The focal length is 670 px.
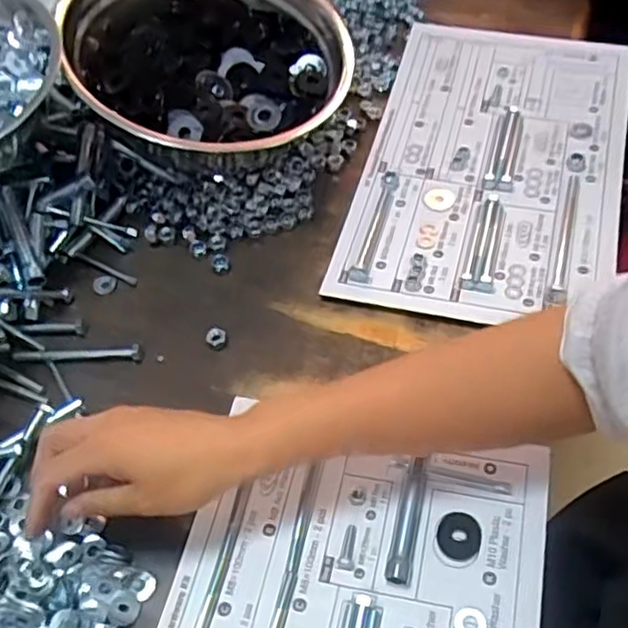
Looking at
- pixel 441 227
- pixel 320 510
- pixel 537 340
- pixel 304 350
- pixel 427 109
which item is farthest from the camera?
pixel 427 109

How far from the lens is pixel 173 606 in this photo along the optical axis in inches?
16.82

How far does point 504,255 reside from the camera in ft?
1.939

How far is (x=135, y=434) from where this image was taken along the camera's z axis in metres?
0.404

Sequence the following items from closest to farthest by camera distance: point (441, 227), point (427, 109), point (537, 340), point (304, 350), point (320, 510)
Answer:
point (537, 340) → point (320, 510) → point (304, 350) → point (441, 227) → point (427, 109)

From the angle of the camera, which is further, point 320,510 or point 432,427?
point 320,510

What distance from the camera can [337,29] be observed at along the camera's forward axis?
25.66 inches

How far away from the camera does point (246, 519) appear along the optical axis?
0.459 metres

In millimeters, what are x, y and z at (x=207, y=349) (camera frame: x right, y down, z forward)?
(-88, 32, 559)

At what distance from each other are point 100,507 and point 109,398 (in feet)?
0.494

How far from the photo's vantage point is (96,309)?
23.51 inches

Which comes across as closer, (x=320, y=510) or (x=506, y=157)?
(x=320, y=510)

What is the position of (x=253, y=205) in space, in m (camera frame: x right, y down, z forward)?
(-0.055, -0.097, 0.643)

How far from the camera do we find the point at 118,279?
0.613 metres

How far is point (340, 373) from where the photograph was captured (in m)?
0.539

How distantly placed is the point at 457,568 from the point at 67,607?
0.259 m

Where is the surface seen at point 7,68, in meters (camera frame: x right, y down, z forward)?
(-0.237, -0.186, 0.561)

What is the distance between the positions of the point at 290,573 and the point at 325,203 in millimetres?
356

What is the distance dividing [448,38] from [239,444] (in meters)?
0.574

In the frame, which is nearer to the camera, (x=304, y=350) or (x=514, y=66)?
(x=304, y=350)

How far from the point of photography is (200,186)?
64.6 cm

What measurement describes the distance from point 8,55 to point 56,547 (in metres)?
0.384

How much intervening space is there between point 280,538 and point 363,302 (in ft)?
0.707
